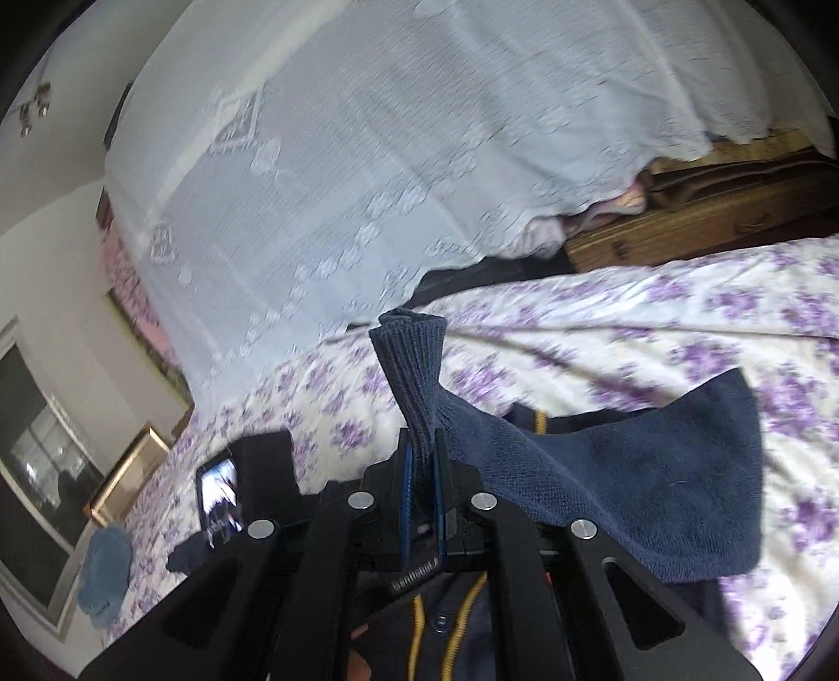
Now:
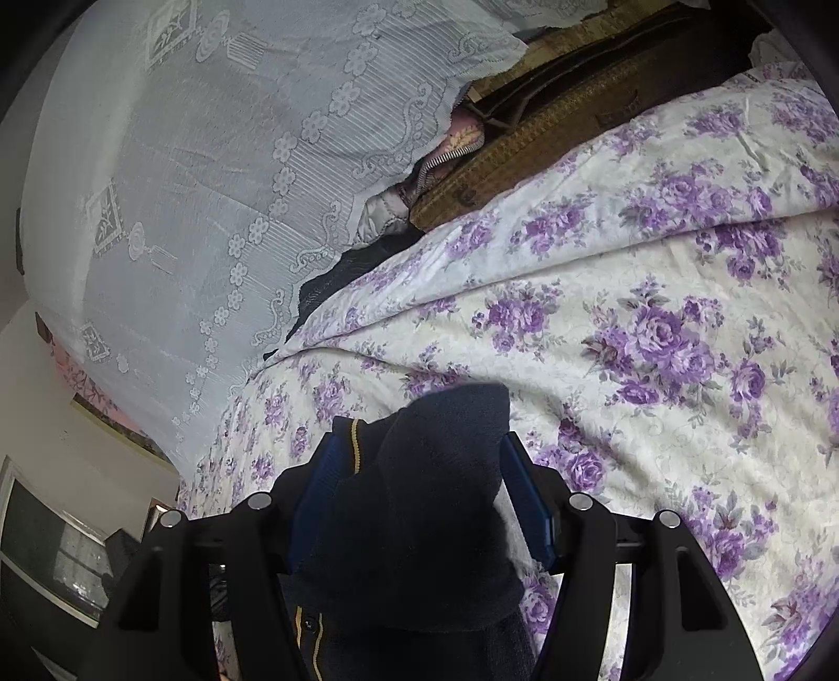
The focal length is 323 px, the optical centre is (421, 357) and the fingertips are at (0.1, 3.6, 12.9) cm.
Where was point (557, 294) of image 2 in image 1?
[735, 352]
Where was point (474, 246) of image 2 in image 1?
[673, 296]
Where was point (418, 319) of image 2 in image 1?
[612, 338]
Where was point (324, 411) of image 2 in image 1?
[471, 395]
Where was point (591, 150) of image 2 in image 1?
[757, 257]
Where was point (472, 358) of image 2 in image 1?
[671, 382]
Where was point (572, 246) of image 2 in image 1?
[750, 322]
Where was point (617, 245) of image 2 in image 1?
[777, 331]
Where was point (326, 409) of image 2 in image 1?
[474, 394]
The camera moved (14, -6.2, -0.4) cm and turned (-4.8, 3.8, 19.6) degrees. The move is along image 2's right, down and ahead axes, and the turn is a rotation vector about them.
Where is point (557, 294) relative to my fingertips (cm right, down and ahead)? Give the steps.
Match in image 1: (735, 352)
Lens distortion: too large to triangulate
Estimated depth ≈ 17.4 cm
Right of the camera ≈ 7.9 cm
Down from the camera ≈ -3.7 cm
From the fingertips = (right, down, depth) - fingertips = (7.9, -3.7, 17.4) - (0.1, 3.6, 12.9) = (7.8, -7.3, 4.5) cm
Is that point where the fingertips would close? no
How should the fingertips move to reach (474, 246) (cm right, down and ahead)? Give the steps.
Match in image 1: (673, 296)
Lens distortion: too large to triangulate
Estimated depth ≈ 23.5 cm
Right of the camera ≈ 4.1 cm
Down from the camera ≈ -8.4 cm
From the fingertips = (right, down, depth) - fingertips = (4.1, -8.4, 23.5) - (0.1, 3.6, 12.9) = (4.0, -12.0, 10.6) cm
Is that point where the fingertips would close? no
